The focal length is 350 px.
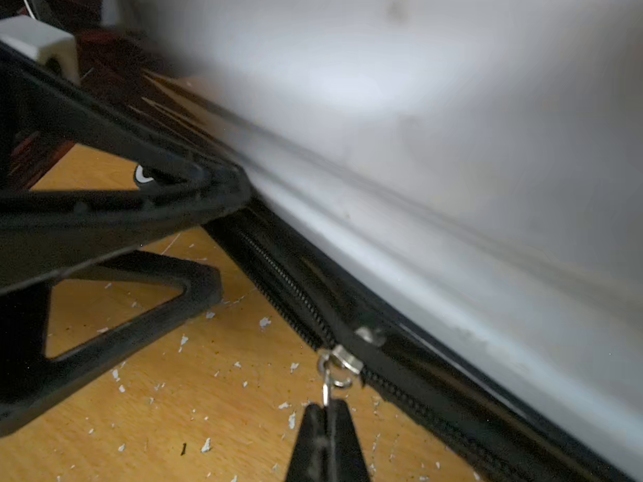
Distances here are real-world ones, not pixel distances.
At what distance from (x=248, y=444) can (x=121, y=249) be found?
0.547 feet

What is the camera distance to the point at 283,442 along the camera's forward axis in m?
0.213

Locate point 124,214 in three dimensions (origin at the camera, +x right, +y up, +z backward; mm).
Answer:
(-53, 7, -92)

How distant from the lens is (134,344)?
0.114 m

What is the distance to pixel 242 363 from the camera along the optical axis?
9.77 inches

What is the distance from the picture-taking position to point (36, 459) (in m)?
0.254

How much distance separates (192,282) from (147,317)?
1.8cm

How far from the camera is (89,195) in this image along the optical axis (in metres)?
0.089

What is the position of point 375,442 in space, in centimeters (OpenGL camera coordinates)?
(2.9, -10.2, -19.8)

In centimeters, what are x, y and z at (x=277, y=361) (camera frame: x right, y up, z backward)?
(-3.1, -7.6, -24.2)

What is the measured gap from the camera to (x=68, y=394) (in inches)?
4.22

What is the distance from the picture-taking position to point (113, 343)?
0.364 ft

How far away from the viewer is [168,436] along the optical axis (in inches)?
9.28

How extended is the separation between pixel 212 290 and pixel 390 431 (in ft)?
0.443

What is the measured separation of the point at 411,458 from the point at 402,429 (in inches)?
0.51

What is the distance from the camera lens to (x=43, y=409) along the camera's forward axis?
0.102 meters
